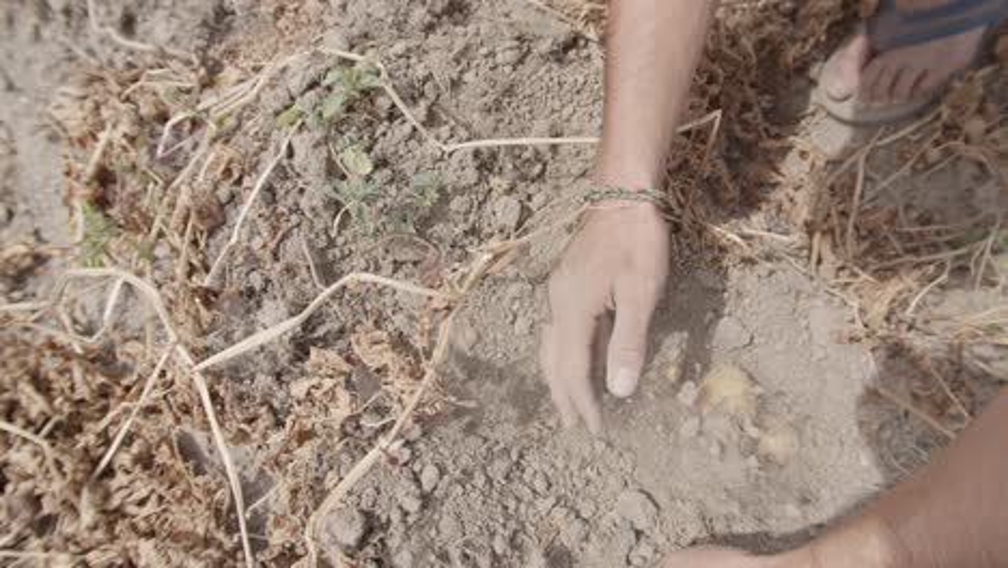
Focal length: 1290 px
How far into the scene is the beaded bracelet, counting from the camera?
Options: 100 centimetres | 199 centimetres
100 centimetres
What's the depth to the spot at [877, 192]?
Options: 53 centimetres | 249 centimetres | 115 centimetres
115 centimetres
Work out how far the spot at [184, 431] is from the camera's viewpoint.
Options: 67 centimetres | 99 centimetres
99 centimetres
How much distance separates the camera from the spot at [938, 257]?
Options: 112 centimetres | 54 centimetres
112 centimetres
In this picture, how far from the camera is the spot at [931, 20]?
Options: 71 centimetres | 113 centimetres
113 centimetres
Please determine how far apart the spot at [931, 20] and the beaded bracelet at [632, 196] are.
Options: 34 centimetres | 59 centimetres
34 centimetres
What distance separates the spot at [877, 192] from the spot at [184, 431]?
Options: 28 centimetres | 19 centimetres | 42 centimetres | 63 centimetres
63 centimetres
